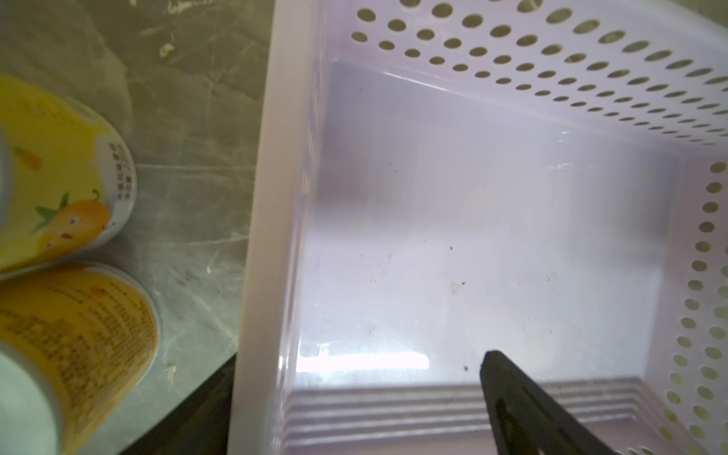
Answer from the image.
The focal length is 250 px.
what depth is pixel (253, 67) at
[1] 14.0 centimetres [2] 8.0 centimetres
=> [1] 14.0 centimetres
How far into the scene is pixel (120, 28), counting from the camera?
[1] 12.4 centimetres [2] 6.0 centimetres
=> [1] 12.4 centimetres
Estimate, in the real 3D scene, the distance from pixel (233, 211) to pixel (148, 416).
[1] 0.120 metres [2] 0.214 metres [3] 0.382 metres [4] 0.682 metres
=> [1] 0.120 metres
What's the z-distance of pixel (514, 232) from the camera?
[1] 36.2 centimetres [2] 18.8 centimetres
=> [2] 18.8 centimetres
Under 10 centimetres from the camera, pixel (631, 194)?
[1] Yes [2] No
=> [2] No
